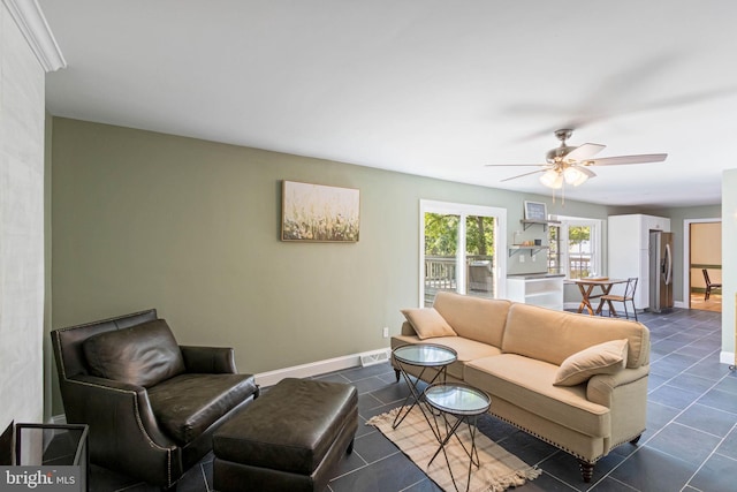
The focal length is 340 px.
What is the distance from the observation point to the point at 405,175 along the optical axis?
4.50 meters

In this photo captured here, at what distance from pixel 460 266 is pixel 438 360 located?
9.11ft

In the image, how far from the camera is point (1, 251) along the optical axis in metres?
1.37

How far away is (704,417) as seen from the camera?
2.80 meters

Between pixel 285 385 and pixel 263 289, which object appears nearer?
pixel 285 385

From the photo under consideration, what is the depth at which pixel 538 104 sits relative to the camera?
2.34 metres

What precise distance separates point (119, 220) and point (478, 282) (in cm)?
469

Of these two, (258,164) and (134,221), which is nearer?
(134,221)

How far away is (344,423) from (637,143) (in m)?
3.45

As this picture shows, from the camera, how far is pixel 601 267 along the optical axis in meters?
7.66

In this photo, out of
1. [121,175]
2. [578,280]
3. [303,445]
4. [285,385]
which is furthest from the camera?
[578,280]

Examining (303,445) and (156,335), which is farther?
(156,335)

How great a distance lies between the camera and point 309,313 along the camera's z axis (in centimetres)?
371

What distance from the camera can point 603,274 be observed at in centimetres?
764

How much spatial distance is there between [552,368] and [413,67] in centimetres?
234

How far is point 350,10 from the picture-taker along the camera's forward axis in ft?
4.69

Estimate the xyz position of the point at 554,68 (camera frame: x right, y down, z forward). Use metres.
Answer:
(1.01, -0.96, 1.87)

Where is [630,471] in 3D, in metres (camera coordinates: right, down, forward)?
(1.61, 1.39, 2.12)

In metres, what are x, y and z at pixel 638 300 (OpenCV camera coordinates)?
(5.69, 1.14, 7.27)

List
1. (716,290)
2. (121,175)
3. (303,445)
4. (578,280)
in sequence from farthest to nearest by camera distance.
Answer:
(716,290) > (578,280) > (121,175) > (303,445)

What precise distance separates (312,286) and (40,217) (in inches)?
90.5

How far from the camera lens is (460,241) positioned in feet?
17.1

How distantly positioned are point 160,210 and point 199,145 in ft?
2.22
